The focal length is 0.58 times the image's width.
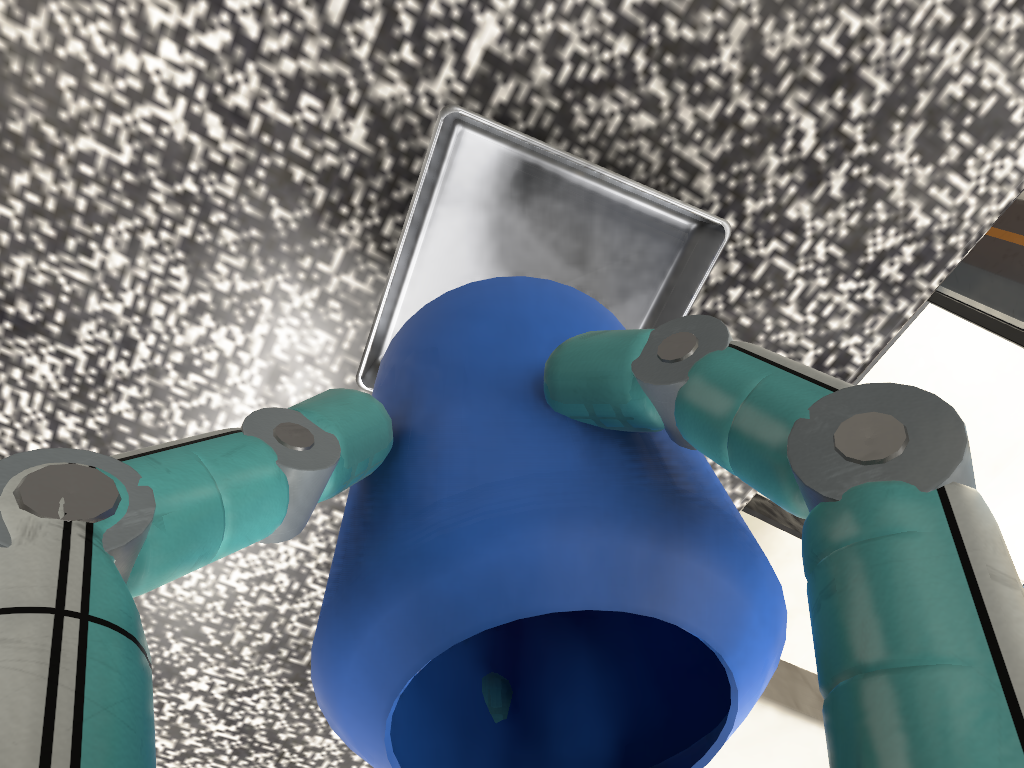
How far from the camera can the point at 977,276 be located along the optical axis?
1.861ft

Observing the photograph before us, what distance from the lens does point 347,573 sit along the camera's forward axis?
3.98 inches

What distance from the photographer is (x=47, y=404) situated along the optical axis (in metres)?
0.307

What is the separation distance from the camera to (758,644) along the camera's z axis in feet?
0.347

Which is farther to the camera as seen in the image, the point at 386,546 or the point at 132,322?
the point at 132,322

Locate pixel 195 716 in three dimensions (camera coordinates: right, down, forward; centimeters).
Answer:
(-21.6, 22.7, 41.4)

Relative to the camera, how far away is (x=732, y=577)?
0.328ft

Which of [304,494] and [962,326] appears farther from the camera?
[962,326]

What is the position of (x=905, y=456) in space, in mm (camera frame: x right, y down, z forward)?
(41, 8, 64)

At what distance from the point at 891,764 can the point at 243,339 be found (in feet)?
0.986

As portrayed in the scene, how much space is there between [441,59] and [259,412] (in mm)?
201

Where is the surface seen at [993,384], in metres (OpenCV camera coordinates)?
(1.082, 0.001, 1.365)

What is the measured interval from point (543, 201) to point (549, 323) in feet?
0.447

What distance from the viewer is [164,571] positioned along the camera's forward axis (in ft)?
0.249

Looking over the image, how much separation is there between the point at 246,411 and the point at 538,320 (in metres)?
0.219

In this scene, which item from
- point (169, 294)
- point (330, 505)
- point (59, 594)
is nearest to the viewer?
point (59, 594)

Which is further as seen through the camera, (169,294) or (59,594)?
(169,294)

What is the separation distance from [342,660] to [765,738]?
2.163ft

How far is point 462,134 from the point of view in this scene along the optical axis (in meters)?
0.256

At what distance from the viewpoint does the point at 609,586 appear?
0.092 meters

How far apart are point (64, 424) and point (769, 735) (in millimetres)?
660

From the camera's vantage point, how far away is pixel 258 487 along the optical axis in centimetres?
8.8

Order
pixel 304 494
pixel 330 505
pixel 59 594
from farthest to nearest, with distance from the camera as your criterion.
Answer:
1. pixel 330 505
2. pixel 304 494
3. pixel 59 594
